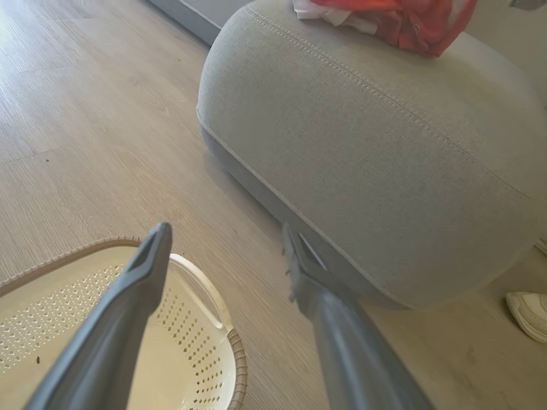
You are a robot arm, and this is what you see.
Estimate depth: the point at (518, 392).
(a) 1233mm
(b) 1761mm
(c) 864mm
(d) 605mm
d
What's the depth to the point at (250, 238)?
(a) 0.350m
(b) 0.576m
b
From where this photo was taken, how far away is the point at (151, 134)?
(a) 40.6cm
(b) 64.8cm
b
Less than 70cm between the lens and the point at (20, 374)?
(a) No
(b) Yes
b
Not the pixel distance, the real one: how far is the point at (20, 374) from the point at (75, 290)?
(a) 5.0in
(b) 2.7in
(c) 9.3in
a
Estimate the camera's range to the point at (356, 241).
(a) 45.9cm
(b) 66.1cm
a
